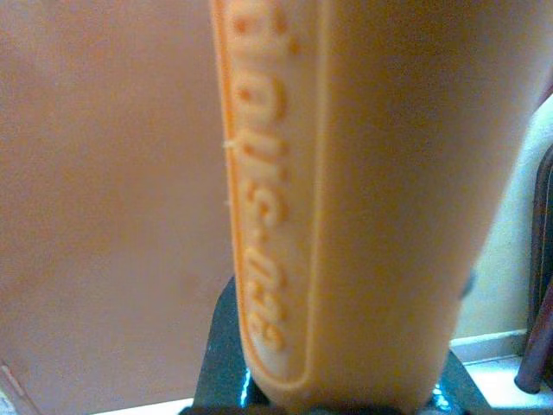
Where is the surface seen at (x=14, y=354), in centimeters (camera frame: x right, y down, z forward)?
(-59.8, 33.3, 78.6)

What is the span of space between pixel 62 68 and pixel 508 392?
115.7 cm

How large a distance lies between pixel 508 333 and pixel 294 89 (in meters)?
1.047

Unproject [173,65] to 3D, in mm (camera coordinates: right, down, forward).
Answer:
(-164, -218, 538)

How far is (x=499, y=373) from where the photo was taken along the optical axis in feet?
2.908

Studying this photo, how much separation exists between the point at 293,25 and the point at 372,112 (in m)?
0.014

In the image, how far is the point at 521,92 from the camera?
0.044 meters

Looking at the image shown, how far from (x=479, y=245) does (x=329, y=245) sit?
25 mm

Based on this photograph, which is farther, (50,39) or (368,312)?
(50,39)

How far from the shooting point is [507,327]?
85.4 centimetres

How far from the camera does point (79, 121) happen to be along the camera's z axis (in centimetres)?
56.2

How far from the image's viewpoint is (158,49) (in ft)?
1.720

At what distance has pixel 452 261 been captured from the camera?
0.053 m

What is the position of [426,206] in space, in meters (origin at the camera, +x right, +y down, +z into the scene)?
(0.021, 0.000, 0.049)

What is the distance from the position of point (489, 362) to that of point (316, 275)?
3.599 feet

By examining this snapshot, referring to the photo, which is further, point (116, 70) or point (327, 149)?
point (116, 70)

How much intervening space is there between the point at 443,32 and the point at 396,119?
1.1 cm

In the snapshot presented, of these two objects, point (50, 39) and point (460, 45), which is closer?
point (460, 45)

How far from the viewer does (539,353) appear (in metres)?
0.805

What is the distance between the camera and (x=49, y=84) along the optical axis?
0.526 m

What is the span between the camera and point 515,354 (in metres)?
0.887
